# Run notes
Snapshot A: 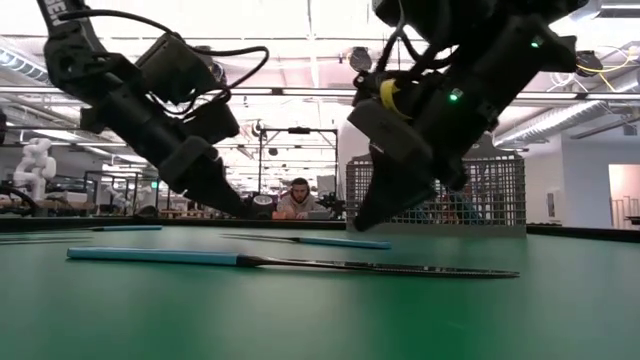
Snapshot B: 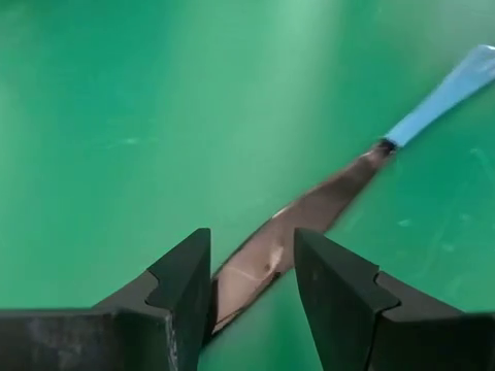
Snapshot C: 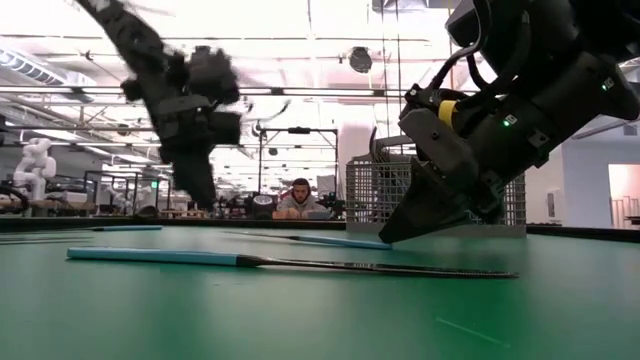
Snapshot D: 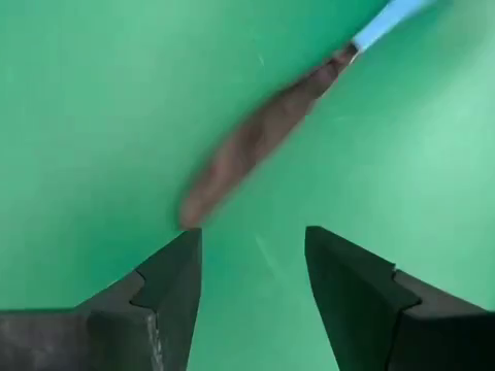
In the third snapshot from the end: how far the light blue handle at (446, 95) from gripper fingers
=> Approximately 5.5 in.
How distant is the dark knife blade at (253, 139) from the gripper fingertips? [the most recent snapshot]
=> Approximately 2.4 in.
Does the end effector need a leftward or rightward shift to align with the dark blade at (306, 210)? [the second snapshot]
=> Right.
